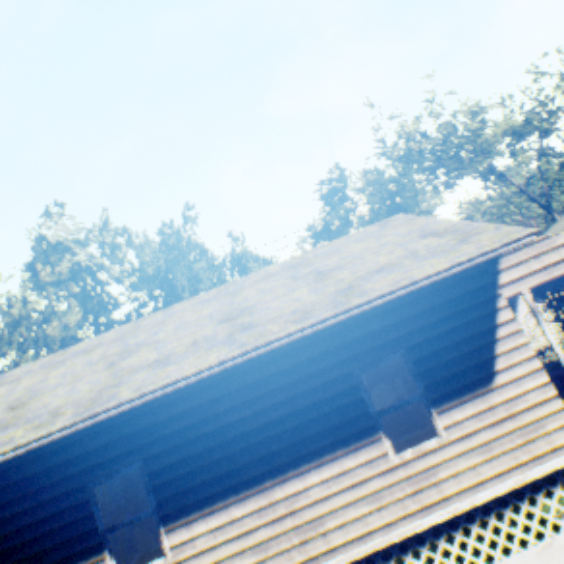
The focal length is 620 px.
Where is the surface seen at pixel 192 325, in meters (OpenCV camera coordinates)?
(-1.99, 0.85, 13.80)

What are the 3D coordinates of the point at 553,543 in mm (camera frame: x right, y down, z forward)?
(4286, 4009, 11550)

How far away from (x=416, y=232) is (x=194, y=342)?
18.6 ft

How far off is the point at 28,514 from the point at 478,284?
8.92m

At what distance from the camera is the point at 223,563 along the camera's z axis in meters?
11.3

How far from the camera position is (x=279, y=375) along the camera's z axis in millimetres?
11769

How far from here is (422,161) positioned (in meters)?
54.4

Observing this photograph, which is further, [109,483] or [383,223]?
[109,483]

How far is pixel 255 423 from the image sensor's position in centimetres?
1163

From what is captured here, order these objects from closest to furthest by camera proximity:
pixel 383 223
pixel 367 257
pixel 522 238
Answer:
pixel 522 238, pixel 367 257, pixel 383 223

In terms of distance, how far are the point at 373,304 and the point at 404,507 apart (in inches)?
133

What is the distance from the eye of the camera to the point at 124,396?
10.5 m

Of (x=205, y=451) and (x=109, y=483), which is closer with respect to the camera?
(x=205, y=451)

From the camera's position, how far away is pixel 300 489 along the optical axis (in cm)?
1149

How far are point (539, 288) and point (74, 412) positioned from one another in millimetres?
16280

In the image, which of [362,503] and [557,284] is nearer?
[362,503]

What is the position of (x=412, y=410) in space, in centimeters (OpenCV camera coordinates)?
(406, 384, 2164)

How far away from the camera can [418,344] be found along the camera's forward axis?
11926 mm

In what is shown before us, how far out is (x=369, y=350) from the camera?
39.0 feet

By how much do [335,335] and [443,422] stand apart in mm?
2278

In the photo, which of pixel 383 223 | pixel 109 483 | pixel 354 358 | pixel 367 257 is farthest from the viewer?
pixel 109 483

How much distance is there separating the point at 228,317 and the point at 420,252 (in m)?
4.08

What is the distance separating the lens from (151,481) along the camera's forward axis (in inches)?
450
